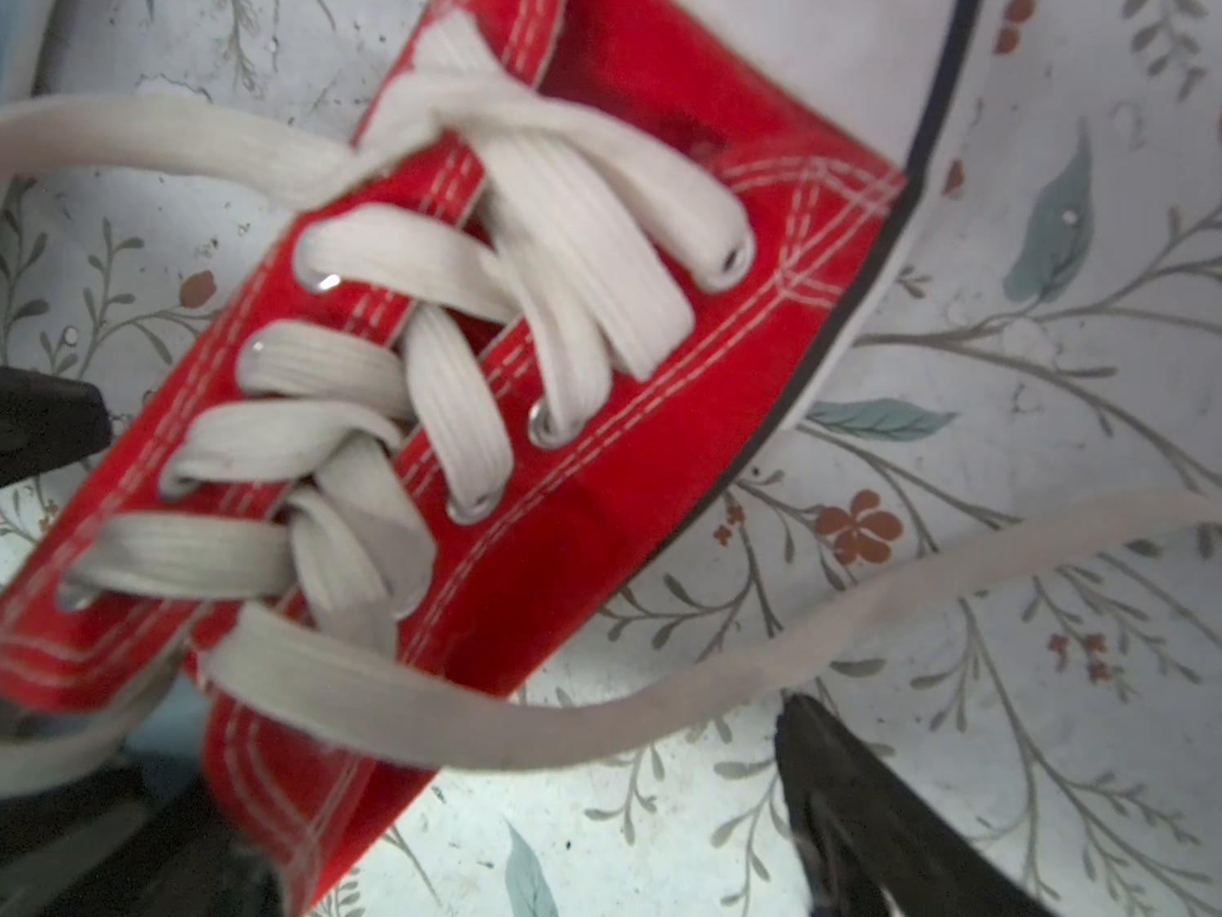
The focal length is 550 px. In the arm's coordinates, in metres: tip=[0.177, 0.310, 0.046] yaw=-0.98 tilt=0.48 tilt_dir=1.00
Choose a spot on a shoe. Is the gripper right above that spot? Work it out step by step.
Shoe: at (469, 396)
Spot straight below the gripper: (578, 649)
Offset right in the image ≈ -0.010 m
Offset up in the image ≈ 0.054 m
Image right, in the arm's axes = (cos(yaw), sin(yaw)) = (cos(-0.98), sin(-0.98)) = (0.557, -0.830)
Image up, in the arm's axes = (-sin(yaw), cos(yaw)) = (0.830, 0.557)
Move = offset right * image right + offset up * image up = -0.010 * (0.557, -0.830) + 0.054 * (0.830, 0.557) = (0.039, 0.038) m
Target = tip + move = (0.177, 0.310) + (0.039, 0.038) = (0.216, 0.348) m
Distance to move = sqrt(0.039^2 + 0.038^2) = 0.054 m
Lined up (within 0.02 m)? 0.054 >= 0.02, so no
